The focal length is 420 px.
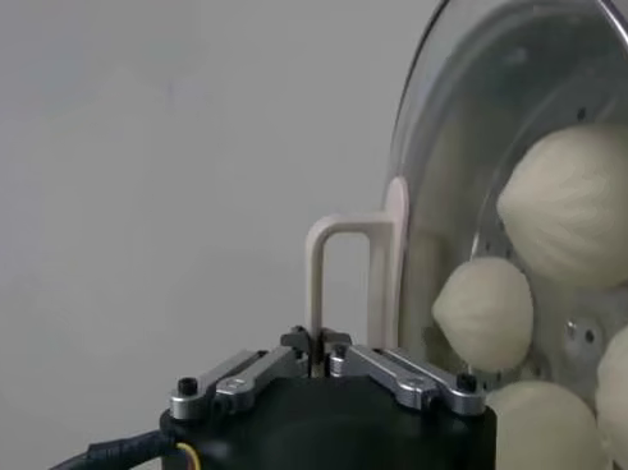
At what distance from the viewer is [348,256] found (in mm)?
558

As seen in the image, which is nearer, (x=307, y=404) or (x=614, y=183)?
(x=307, y=404)

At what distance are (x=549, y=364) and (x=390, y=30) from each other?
1.411 ft

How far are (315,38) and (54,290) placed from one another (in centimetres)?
46.8

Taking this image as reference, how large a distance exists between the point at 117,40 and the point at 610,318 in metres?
0.55

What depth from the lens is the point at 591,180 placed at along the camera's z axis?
19.0 cm

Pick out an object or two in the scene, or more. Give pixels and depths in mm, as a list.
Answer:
- steamed baozi (585, 204): 190 mm

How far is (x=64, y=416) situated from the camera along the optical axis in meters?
0.56

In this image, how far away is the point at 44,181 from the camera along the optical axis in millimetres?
519

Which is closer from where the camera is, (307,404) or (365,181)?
(307,404)

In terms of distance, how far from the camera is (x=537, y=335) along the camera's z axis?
265 millimetres

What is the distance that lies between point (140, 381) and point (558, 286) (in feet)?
1.69

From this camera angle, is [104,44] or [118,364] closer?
[104,44]

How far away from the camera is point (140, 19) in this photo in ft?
1.63

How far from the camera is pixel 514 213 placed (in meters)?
0.21

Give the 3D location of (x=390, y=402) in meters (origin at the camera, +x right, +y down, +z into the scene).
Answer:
(0.028, 0.062, 0.155)

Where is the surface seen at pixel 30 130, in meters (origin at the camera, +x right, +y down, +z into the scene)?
(-0.359, -0.132, 0.511)

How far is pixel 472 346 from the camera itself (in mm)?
281
